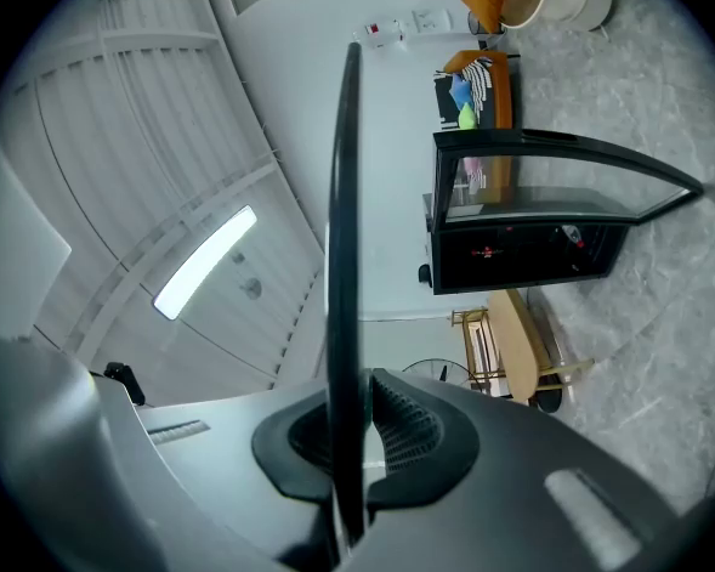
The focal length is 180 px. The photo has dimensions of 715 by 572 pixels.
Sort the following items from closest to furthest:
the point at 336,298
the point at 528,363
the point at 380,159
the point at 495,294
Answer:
the point at 336,298 < the point at 528,363 < the point at 495,294 < the point at 380,159

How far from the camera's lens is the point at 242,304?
1789mm

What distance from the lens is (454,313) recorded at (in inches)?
74.14

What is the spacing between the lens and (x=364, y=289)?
2.793 meters

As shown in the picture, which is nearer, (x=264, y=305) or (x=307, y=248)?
(x=264, y=305)

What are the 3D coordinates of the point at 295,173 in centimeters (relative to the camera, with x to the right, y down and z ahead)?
(-85.5, -152.1, 220.9)

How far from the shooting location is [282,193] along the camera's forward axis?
89.38 inches

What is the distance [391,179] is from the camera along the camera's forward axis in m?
2.085

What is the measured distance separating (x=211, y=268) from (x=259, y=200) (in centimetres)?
127.7

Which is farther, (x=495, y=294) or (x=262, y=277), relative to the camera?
(x=262, y=277)

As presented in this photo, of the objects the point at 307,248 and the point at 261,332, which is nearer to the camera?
the point at 261,332

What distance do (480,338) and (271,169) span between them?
3248 mm

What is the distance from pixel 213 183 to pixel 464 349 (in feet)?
10.488

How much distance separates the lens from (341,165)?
6.3 centimetres

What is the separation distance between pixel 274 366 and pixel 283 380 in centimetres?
20.8

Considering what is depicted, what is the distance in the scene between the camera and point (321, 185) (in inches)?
90.64

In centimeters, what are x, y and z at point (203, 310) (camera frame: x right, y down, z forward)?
(-136.8, 21.8, 137.6)

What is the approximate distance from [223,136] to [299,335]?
103.34 inches

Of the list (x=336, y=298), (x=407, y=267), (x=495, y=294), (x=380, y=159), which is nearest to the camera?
(x=336, y=298)

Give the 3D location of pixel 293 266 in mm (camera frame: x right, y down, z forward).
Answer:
(-953, -285, 2651)

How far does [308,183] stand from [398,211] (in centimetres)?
130.5

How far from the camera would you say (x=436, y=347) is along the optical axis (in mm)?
2003

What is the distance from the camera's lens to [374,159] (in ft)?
6.356
